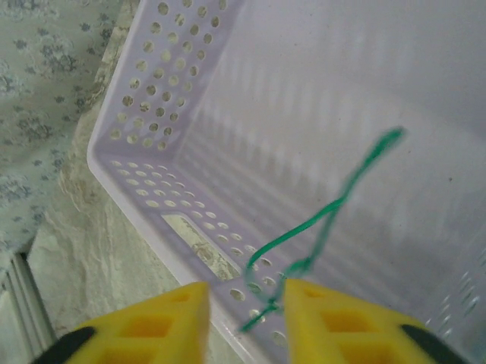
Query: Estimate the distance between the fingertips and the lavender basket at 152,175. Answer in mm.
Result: 175 mm.
